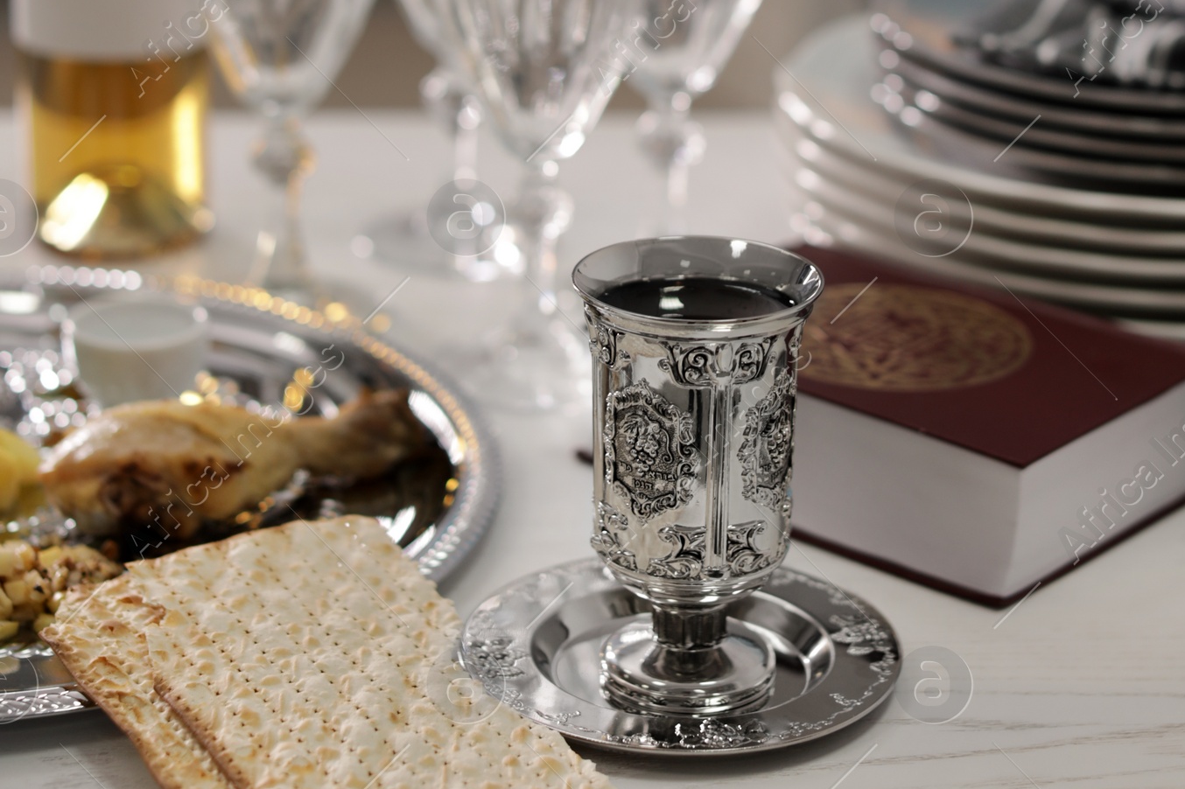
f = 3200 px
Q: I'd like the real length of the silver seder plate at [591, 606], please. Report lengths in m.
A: approximately 0.122m
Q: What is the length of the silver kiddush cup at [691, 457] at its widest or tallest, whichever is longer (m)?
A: approximately 0.129m
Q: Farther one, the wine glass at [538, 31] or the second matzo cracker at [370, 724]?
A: the wine glass
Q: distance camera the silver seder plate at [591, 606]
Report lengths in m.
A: approximately 0.915m
